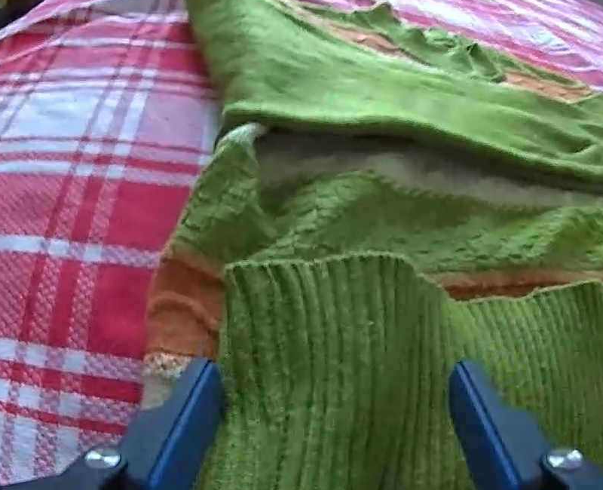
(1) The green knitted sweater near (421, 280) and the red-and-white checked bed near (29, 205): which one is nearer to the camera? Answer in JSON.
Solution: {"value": "green knitted sweater"}
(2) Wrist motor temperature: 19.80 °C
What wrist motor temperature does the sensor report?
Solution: 19.80 °C
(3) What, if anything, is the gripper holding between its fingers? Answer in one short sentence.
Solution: The gripper isn't holding anything between its fingers.
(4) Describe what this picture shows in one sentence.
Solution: Two dark blue gripper fingers reach toward a green knitted garment with orange and beige stripes, lying on a red-and-white checked cloth.
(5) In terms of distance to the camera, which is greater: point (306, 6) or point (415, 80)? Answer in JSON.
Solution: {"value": "point (306, 6)"}
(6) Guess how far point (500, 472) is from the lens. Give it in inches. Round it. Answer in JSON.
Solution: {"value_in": 3}
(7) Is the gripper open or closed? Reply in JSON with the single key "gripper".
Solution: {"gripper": "open"}
